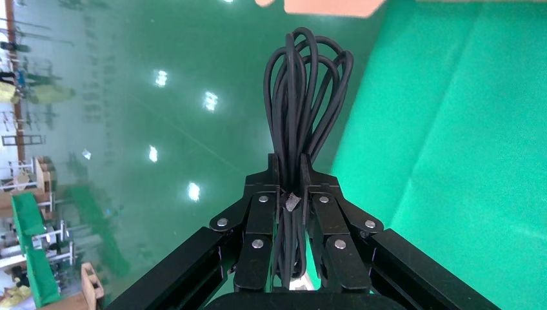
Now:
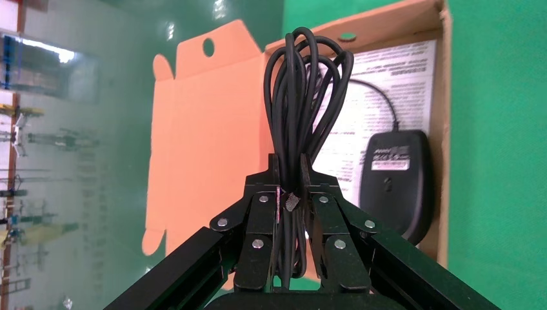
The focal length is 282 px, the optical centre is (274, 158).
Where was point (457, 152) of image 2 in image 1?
out of view
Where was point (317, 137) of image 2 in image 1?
moved
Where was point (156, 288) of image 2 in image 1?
on the gripper
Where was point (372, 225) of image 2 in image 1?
on the gripper
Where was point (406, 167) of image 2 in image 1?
out of view
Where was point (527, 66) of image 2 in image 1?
out of view
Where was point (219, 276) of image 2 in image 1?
on the gripper
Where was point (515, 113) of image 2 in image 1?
out of view
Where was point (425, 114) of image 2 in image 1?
out of view
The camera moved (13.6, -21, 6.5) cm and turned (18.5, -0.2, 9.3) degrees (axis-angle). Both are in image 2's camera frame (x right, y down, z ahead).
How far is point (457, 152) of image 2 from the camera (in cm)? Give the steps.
Match in image 1: out of view, so can't triangulate
Depth ≈ 23.1 cm
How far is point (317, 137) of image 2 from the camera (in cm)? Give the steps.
Match in image 1: it moved, so can't triangulate
Depth ≈ 16.3 cm
